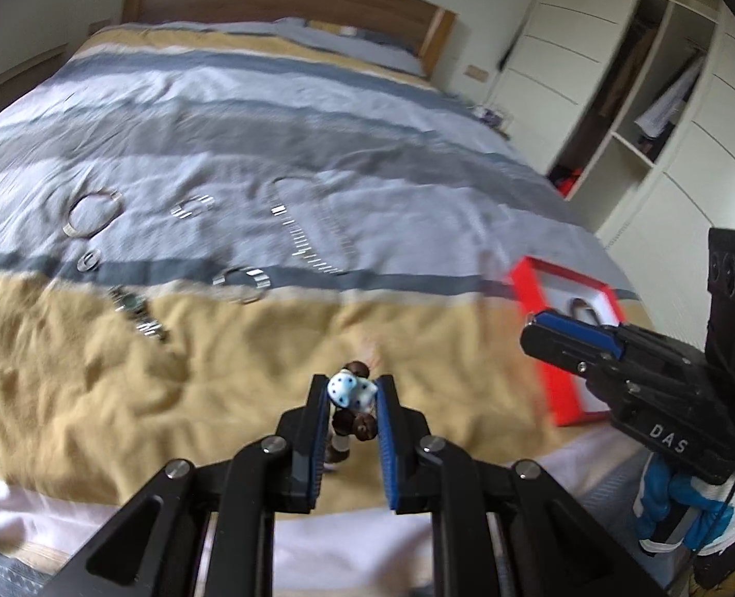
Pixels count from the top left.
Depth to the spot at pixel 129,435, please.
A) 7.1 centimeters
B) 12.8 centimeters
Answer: B)
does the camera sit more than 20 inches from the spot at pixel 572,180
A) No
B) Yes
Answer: B)
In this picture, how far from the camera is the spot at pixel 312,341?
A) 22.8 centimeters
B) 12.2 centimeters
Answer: A)
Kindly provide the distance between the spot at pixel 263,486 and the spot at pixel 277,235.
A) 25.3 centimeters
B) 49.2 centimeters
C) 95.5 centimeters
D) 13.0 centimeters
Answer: A)
